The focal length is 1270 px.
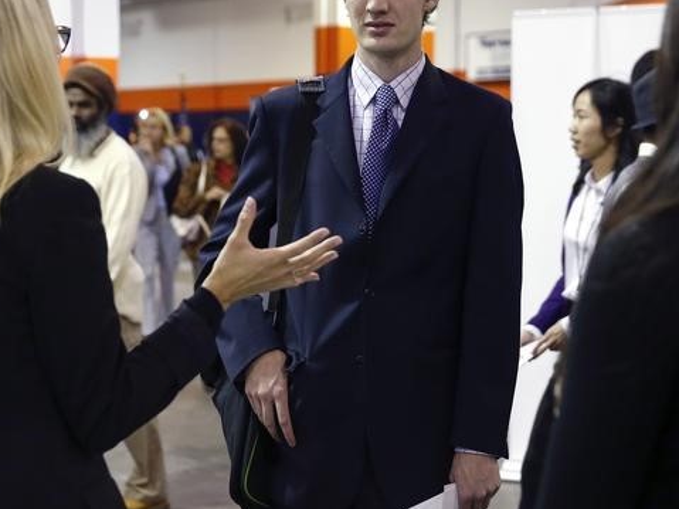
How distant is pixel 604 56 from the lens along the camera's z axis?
16.7 ft

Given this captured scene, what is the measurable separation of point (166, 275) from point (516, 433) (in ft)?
10.8

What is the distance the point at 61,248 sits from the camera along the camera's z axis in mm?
1538

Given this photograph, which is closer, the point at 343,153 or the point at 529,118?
the point at 343,153

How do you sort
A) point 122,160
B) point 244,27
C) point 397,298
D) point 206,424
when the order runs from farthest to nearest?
point 244,27, point 206,424, point 122,160, point 397,298

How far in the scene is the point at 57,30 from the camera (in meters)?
1.80

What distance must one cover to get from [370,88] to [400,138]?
13 centimetres

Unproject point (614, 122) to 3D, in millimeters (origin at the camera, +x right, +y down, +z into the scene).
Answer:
(781, -374, 3597)

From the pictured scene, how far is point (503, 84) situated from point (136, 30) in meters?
9.23

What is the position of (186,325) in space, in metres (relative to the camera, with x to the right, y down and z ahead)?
(-0.20, 0.09, 1.70)

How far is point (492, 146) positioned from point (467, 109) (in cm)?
8

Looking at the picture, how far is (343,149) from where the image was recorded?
7.06 ft

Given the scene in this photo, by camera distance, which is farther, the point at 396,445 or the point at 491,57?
the point at 491,57

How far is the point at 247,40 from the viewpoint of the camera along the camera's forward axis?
66.1 ft

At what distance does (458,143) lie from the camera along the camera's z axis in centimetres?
215

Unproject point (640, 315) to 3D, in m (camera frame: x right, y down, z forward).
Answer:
(0.26, 0.05, 1.11)

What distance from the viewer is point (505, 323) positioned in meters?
2.11

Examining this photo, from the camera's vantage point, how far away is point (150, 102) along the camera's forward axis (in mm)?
22277

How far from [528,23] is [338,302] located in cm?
336

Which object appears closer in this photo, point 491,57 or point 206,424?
point 206,424

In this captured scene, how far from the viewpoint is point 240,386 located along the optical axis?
7.08 ft

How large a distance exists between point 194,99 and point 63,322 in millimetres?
20120

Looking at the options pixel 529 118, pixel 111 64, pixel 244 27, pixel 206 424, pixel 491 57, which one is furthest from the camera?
pixel 244 27
